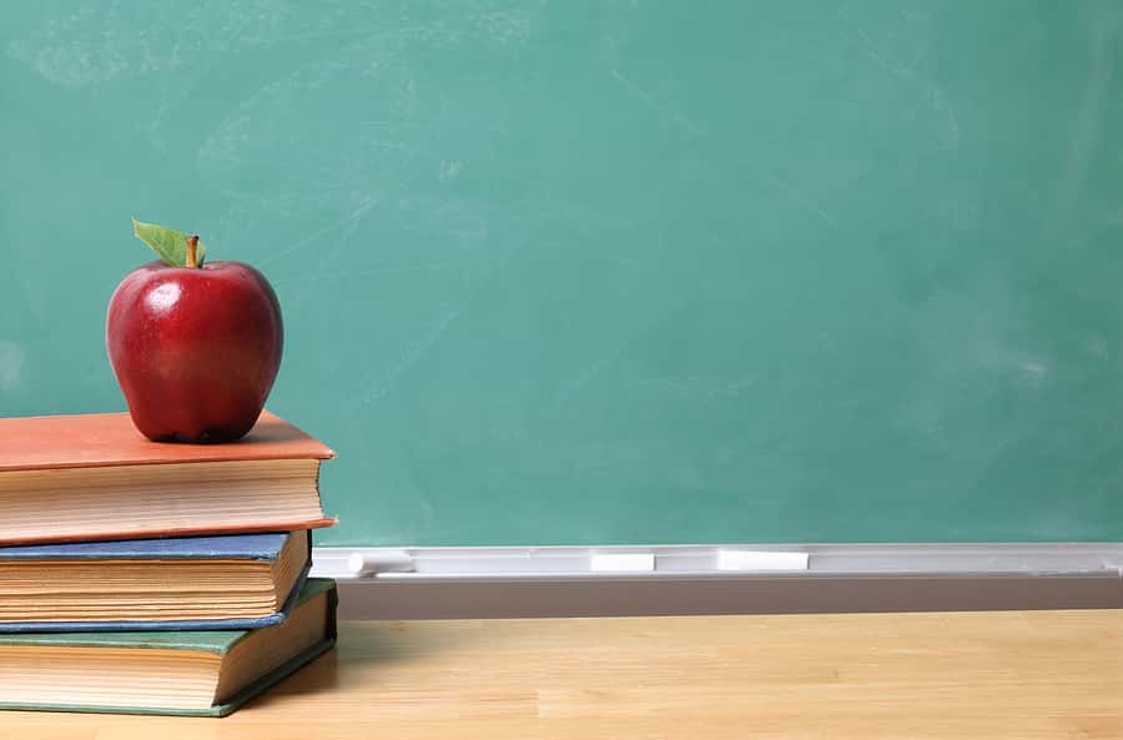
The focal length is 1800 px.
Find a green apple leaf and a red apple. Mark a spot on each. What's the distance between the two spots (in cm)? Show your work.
Green apple leaf: at (167, 243), depth ~ 82.6 cm
Red apple: at (195, 347), depth ~ 79.7 cm
Difference in the image plane ~ 5.1 cm
Depth difference = 82.6 - 79.7 = 2.9 cm
Straight-line distance = sqrt(difference in the image plane**2 + depth difference**2) = sqrt(5.1**2 + 2.9**2) = 5.9 cm
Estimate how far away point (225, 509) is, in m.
0.776
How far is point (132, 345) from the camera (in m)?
0.802
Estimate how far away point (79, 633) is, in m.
0.759
